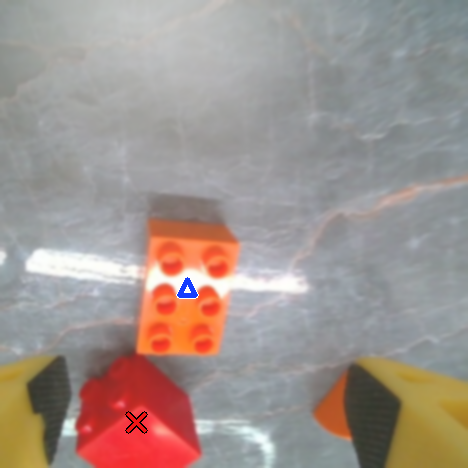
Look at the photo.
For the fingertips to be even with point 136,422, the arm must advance 28 mm.
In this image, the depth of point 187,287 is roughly 139 mm.
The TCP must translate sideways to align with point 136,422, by 25 mm to the left.
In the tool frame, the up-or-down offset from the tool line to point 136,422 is 53 mm down.
